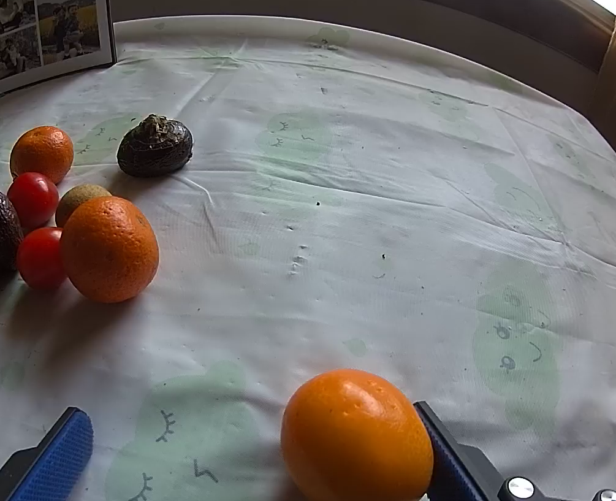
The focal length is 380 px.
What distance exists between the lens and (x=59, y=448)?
0.231 ft

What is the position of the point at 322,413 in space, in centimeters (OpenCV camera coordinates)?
(0.4, 3.7, 8.1)

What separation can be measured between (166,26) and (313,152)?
0.313 metres

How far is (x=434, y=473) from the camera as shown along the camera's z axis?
83mm

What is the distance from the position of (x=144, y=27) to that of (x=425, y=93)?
1.076ft

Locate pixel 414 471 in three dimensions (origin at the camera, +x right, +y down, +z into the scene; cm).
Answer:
(2.7, 5.0, 7.5)

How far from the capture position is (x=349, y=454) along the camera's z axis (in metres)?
0.074

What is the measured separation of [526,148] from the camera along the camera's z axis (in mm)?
272

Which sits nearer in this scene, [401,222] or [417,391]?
[417,391]

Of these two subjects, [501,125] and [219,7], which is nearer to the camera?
[501,125]

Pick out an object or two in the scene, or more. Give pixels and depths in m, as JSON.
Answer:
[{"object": "lone orange", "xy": [357, 446], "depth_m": 0.075}]

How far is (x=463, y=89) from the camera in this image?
0.341 m

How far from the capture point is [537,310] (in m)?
0.151

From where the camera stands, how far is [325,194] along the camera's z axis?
18.6cm

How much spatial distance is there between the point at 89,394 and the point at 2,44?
412 mm

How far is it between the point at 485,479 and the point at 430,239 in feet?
0.389

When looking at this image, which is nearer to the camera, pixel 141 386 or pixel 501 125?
pixel 141 386

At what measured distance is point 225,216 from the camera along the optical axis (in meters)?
0.166
